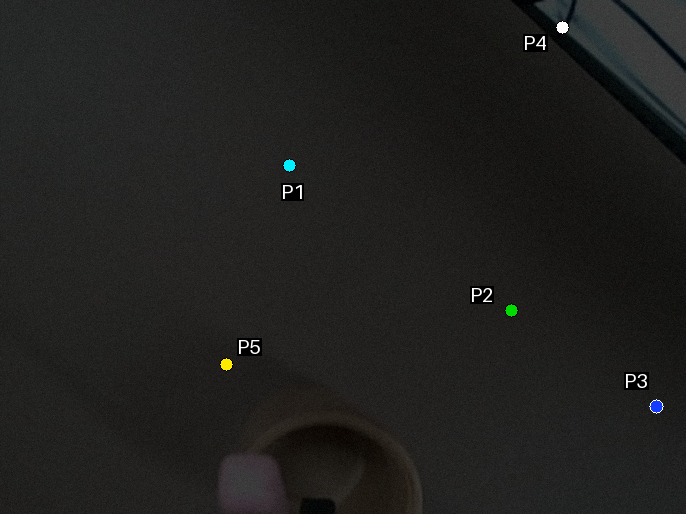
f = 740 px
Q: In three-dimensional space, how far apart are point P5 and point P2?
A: 0.177 m
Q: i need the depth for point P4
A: 0.479 m
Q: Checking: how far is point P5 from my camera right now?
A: 0.433 m
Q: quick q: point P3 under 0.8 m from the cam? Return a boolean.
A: true
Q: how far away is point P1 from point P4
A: 0.199 m
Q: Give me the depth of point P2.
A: 0.458 m
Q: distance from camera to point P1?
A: 0.446 m
